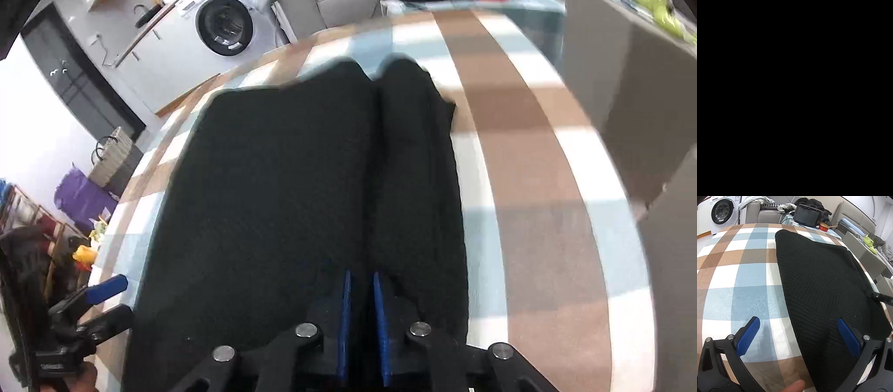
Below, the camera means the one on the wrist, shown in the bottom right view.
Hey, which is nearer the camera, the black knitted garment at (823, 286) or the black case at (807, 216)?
the black knitted garment
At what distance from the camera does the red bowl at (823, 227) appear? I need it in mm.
753 mm
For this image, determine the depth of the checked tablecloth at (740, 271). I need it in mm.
171 mm
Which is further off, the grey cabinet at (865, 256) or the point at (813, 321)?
the grey cabinet at (865, 256)
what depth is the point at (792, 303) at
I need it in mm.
143 mm
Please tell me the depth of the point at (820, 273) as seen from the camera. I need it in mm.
198 mm
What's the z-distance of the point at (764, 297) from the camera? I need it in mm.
153 mm
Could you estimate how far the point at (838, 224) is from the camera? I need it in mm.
1755 mm
